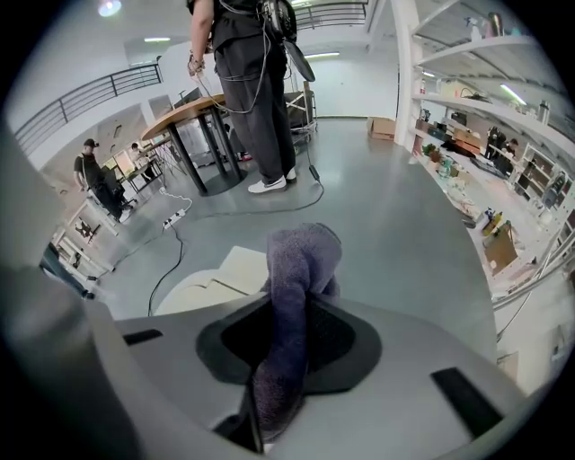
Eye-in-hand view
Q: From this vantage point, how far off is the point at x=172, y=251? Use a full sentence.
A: The point at x=172, y=251 lies at roughly 0.75 m from the camera.
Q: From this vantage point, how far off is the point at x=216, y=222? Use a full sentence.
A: The point at x=216, y=222 lies at roughly 0.87 m from the camera.
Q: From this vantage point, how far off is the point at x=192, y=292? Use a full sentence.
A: The point at x=192, y=292 lies at roughly 0.12 m from the camera.
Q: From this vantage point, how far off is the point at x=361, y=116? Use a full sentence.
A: The point at x=361, y=116 lies at roughly 3.49 m from the camera.
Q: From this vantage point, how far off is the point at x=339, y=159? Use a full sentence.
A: The point at x=339, y=159 lies at roughly 1.25 m from the camera.
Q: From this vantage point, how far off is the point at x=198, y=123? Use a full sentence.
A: The point at x=198, y=123 lies at roughly 1.49 m from the camera.
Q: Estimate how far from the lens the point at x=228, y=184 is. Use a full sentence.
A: The point at x=228, y=184 lies at roughly 1.25 m from the camera.
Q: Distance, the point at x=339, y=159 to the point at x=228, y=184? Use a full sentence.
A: As the crow flies, the point at x=339, y=159 to the point at x=228, y=184 is 1.14 m.
